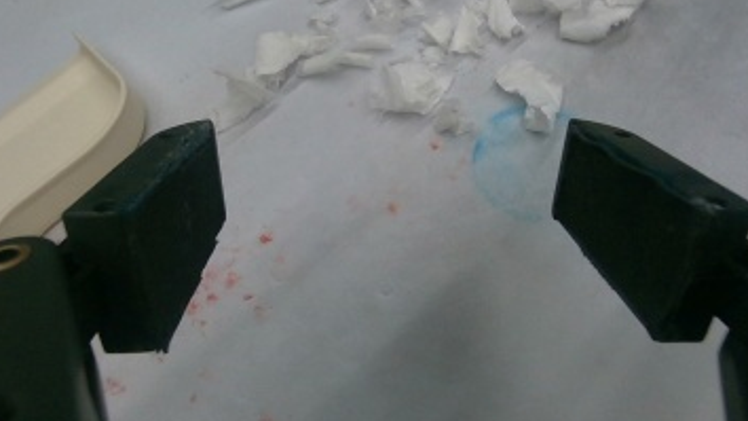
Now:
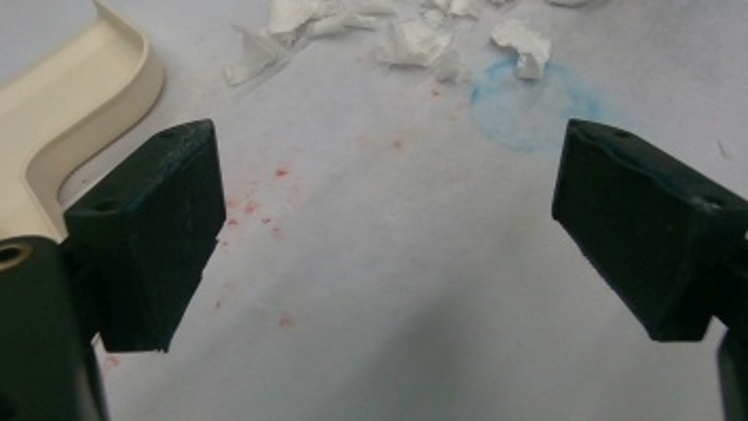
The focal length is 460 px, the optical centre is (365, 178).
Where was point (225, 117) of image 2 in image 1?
hidden
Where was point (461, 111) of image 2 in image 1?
[462, 168]
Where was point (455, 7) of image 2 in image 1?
[456, 44]
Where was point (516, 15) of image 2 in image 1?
[524, 54]
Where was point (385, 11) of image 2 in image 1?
[381, 47]
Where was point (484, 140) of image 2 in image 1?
[488, 205]
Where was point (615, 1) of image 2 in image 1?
[635, 37]
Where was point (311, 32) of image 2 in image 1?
[301, 72]
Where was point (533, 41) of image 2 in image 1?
[543, 85]
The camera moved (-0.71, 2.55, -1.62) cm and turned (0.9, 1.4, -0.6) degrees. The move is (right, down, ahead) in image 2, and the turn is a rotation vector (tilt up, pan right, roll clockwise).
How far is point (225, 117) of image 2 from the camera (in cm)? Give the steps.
In image 1: hidden, so can't triangulate
Estimated depth ≈ 20.0 cm
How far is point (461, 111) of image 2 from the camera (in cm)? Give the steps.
In image 1: (462, 168)
Lens distortion: small
With the camera's turn undone = (462, 168) rotated by (-0.9, -1.4, 0.6) degrees = (450, 176)
Disparity in y = 176 − 111 = 65 px
Pixels from centre = 176 − 178 = -2 px
Depth = (focal length × move down − pixels from centre × move ahead) / disparity = (460 × 2.55 − (-2) × (-1.62)) / 65 = (1173 − 3.24) / 65 = 1169.76 / 65 = 18.0 cm
